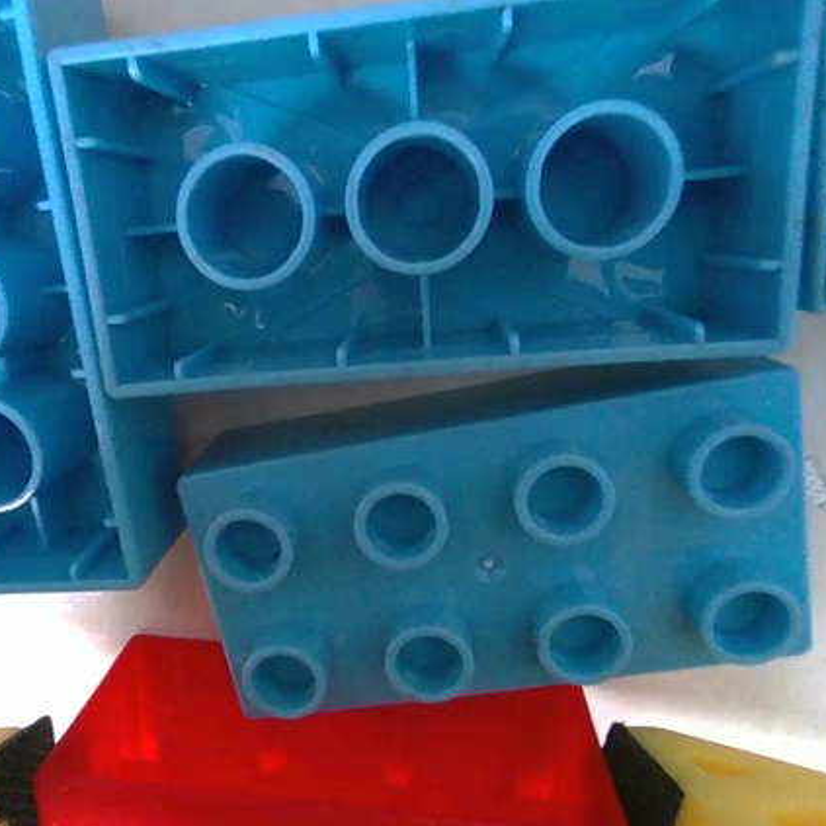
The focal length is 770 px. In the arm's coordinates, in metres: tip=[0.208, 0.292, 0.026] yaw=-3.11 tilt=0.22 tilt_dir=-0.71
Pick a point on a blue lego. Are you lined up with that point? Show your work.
Blue lego: pixel (584, 526)
Spot straight below the gripper: (323, 765)
Gap right in the image ≈ 0.026 m
Gap up in the image ≈ 0.034 m
Image right, in the arm's axes = (cos(yaw), sin(yaw)) = (cos(-3.11), sin(-3.11)) = (-1.000, -0.032)
Image up, in the arm's axes = (-sin(yaw), cos(yaw)) = (0.032, -1.000)
Move = gap right * image right + gap up * image up = 0.026 * (-1.000, -0.032) + 0.034 * (0.032, -1.000) = (-0.025, -0.035) m
Target = tip + move = (0.208, 0.292) + (-0.025, -0.035) = (0.183, 0.257) m
Length of the move = sqrt((-0.025)^2 + (-0.035)^2) = 0.043 m
Lined up (within 0.02 m)? 0.043 >= 0.02, so no
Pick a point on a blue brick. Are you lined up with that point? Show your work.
Blue brick: pixel (477, 184)
Spot straight below the gripper: (323, 765)
Gap right in the image ≈ 0.014 m
Gap up in the image ≈ 0.066 m
Image right, in the arm's axes = (cos(yaw), sin(yaw)) = (cos(-3.11), sin(-3.11)) = (-1.000, -0.032)
Image up, in the arm's axes = (-sin(yaw), cos(yaw)) = (0.032, -1.000)
Move = gap right * image right + gap up * image up = 0.014 * (-1.000, -0.032) + 0.066 * (0.032, -1.000) = (-0.012, -0.066) m
Target = tip + move = (0.208, 0.292) + (-0.012, -0.066) = (0.196, 0.226) m
Length of the move = sqrt((-0.012)^2 + (-0.066)^2) = 0.067 m
Lined up (within 0.02 m)? 0.067 >= 0.02, so no
